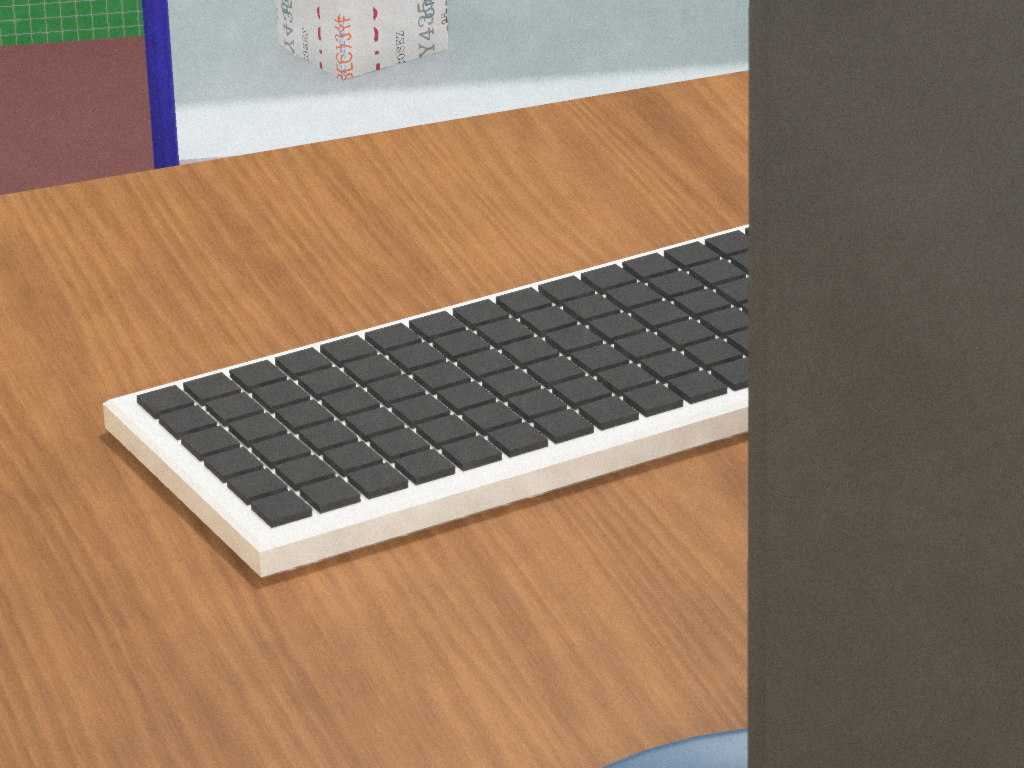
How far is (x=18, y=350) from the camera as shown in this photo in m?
1.514

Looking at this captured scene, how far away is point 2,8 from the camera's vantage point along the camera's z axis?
11.906ft

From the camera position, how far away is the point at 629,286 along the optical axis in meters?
1.511

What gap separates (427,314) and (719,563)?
20.0 centimetres

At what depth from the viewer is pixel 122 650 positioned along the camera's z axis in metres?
1.313

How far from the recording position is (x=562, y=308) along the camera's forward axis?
1502mm

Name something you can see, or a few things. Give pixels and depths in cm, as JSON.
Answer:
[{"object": "keyboard", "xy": [455, 406], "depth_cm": 142.6}]

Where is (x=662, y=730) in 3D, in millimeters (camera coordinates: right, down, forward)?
(48, 112, 1260)

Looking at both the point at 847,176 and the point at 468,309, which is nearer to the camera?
the point at 847,176

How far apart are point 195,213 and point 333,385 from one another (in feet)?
0.663

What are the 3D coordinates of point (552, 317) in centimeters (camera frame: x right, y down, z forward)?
(1.5, -2.5, 148.9)

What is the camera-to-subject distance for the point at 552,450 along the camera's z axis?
55.15 inches

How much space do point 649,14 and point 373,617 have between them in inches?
39.51

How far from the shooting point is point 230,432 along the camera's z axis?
141.9 centimetres

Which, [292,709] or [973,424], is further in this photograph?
[292,709]

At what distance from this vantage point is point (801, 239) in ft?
2.686

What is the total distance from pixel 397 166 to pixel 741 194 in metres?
0.148

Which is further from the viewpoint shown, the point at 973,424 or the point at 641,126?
the point at 641,126
